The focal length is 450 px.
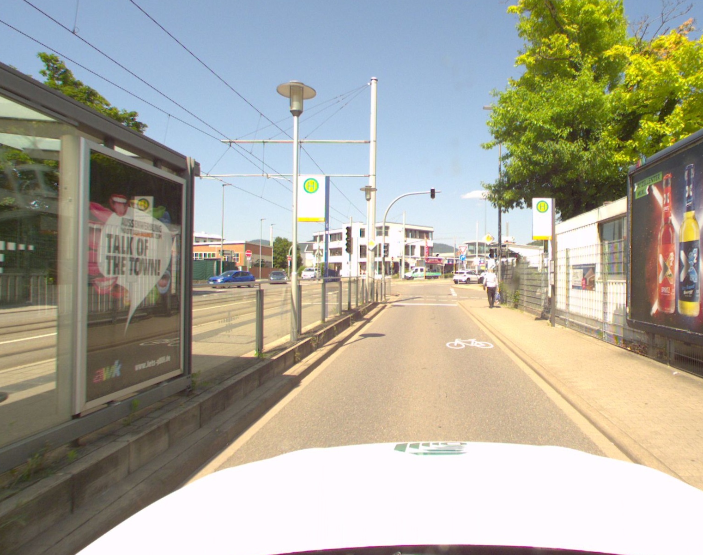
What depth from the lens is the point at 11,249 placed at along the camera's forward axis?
2.91 m

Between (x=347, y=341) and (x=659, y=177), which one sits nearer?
(x=659, y=177)

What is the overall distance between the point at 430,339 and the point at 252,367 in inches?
204

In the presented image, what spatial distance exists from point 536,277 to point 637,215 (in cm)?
761

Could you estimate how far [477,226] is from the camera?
6978 centimetres

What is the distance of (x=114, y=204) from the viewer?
3.70 m

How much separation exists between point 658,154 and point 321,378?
20.4 feet

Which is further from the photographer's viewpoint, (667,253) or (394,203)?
(394,203)

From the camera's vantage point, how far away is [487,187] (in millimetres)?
18559

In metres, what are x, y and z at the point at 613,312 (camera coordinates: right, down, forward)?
(5.89, 0.79, 9.19)

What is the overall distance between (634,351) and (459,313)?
9431 millimetres

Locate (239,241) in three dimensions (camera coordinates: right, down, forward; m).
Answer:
(-16.01, -5.46, 71.60)

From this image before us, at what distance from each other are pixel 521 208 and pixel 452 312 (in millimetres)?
6971

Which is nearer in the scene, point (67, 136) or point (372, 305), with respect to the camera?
point (67, 136)

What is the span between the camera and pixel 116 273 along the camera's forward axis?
3.74m

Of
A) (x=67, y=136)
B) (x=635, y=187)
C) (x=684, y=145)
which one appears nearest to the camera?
(x=67, y=136)

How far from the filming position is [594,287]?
30.1ft

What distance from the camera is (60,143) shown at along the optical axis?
132 inches

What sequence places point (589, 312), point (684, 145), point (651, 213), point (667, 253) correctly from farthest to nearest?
point (589, 312)
point (651, 213)
point (667, 253)
point (684, 145)

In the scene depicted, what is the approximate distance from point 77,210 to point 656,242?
7278 mm

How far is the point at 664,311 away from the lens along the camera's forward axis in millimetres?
6121

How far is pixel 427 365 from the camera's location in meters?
7.23

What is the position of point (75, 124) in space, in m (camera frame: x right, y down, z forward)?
(-1.79, -1.01, 3.34)
